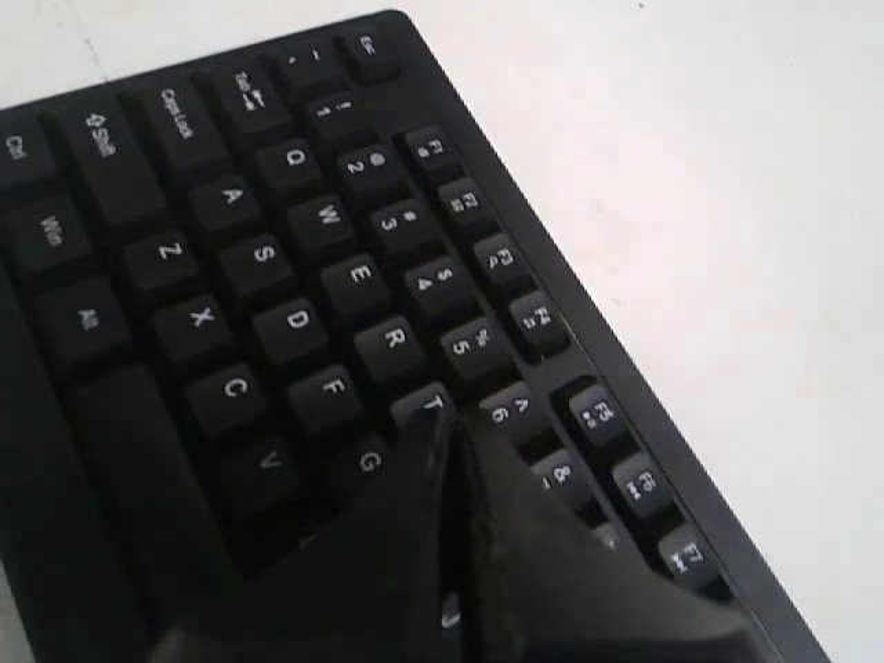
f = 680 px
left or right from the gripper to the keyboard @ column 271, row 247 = Left.
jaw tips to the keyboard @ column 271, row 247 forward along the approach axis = 6 cm.
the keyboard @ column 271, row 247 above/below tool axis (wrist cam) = Up: 3 cm.
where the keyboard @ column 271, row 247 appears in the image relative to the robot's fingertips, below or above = Above.
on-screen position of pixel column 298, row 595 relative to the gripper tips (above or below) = Below.
